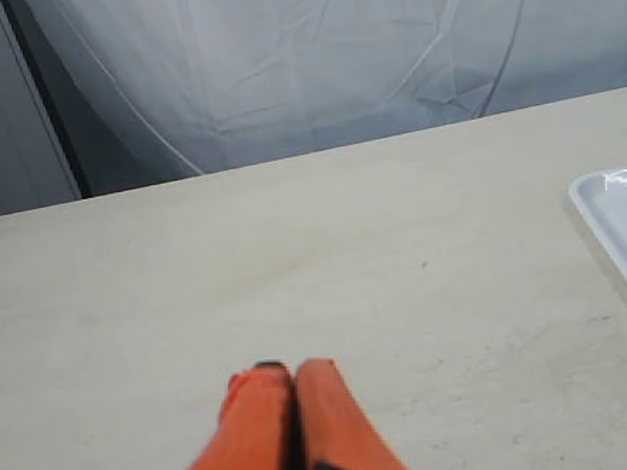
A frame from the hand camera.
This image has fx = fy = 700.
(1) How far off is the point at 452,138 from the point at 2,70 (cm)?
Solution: 52.7
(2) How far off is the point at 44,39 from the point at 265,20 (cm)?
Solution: 25.0
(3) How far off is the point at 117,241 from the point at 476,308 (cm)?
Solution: 33.4
